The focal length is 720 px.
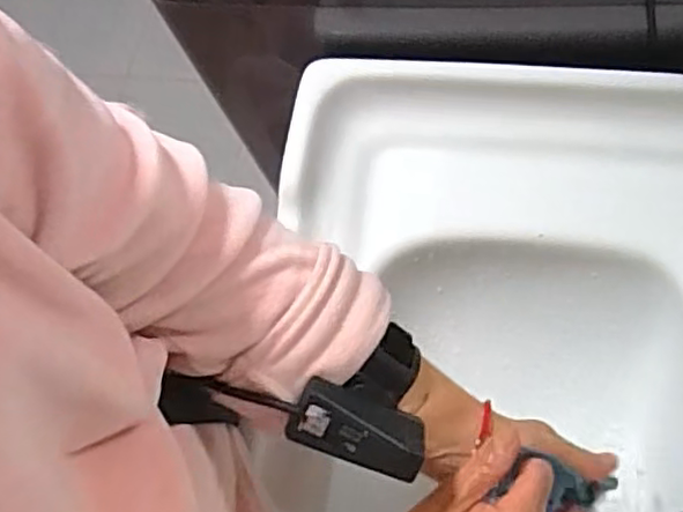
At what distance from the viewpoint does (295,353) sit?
0.40 meters

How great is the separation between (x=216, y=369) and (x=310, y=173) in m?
0.29

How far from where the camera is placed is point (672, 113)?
0.57m

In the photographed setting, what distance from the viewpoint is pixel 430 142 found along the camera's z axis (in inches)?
25.05

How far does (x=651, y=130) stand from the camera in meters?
0.58

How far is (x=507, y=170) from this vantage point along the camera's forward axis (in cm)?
63.1

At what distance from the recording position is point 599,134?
596 millimetres

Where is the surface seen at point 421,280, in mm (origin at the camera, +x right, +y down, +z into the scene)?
(74, 18, 632)

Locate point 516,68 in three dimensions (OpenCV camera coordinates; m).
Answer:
(0.154, -0.165, 0.596)

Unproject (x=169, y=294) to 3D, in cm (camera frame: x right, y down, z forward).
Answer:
(-8.0, 1.5, 37.4)

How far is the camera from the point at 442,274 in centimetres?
62.8

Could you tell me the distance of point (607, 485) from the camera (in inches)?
20.06

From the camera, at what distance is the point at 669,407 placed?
2.006 ft

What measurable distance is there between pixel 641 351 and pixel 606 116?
20.9cm

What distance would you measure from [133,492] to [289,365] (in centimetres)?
8.8
